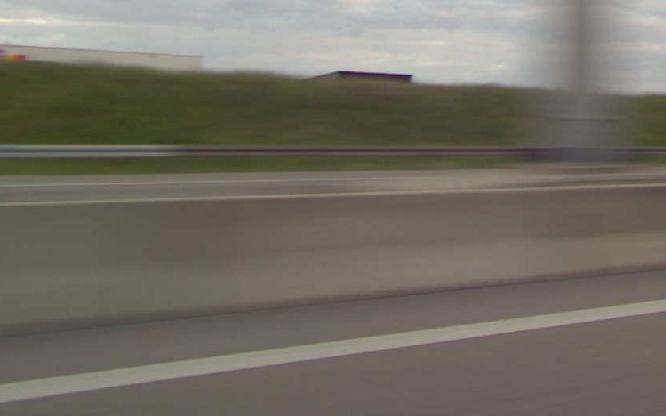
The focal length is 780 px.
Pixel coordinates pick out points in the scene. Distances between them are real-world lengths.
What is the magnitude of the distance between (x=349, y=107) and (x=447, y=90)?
552 cm

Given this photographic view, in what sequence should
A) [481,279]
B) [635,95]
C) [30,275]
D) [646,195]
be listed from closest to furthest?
[30,275] < [481,279] < [646,195] < [635,95]

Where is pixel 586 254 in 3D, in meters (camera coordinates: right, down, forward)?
(2.41, 0.45, 7.23)

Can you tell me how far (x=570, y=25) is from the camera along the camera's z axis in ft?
26.7

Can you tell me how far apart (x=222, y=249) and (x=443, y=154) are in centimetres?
2077

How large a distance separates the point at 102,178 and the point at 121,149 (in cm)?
88

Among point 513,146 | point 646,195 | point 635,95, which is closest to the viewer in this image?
point 646,195

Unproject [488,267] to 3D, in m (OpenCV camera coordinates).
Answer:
(1.37, 0.52, 6.85)

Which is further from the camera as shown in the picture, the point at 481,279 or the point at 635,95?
the point at 635,95

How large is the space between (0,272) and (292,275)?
194cm

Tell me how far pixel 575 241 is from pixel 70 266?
13.9ft

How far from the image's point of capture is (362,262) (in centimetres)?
661

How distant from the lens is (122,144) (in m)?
27.1

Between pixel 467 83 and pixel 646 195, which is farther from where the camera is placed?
pixel 467 83

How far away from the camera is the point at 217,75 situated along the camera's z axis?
1256 inches

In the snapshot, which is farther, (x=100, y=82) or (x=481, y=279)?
(x=100, y=82)

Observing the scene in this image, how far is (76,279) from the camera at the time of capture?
5901 millimetres

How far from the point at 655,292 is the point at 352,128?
24.5 m

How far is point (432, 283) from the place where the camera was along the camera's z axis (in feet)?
21.8

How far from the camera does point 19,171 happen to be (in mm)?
24918

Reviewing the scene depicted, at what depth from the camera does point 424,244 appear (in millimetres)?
6754

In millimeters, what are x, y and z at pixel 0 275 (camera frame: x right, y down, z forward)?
(-2133, 406, 5825)

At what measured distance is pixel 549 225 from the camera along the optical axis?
23.6ft
